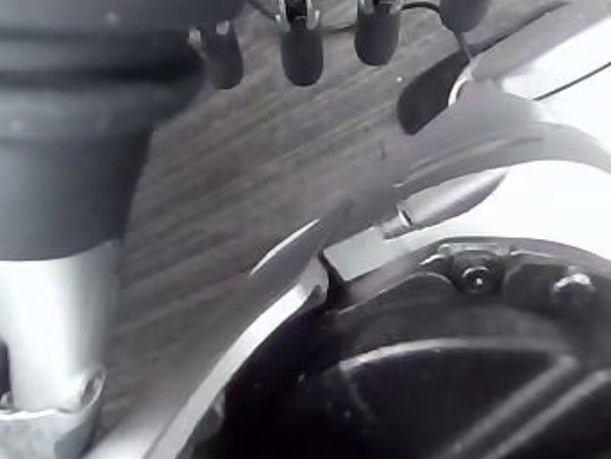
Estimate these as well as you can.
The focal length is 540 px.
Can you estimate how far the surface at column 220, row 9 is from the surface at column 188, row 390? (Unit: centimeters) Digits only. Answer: 5.5
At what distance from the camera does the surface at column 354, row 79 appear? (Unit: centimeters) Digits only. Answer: 65.4
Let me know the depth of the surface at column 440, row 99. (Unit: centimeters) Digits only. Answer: 63.5
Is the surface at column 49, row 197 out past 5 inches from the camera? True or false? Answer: false
